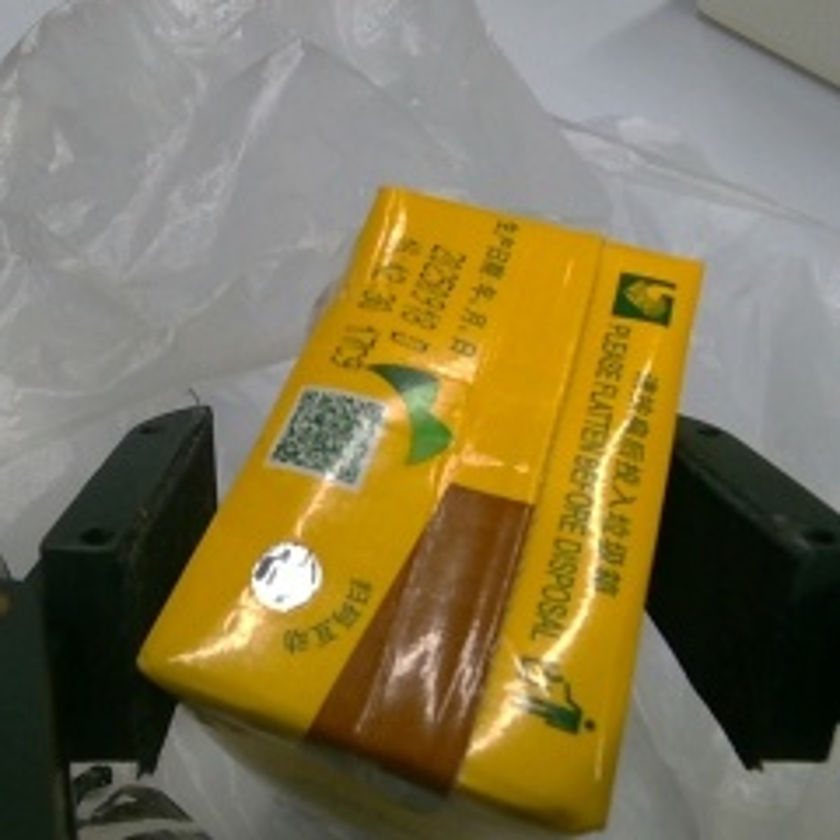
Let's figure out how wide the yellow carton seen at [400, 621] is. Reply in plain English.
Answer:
Side to side, the width of the yellow carton seen at [400, 621] is about 3.4 centimeters.
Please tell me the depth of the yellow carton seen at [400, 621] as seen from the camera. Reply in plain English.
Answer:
The yellow carton seen at [400, 621] sits 5.9 centimeters from the camera.
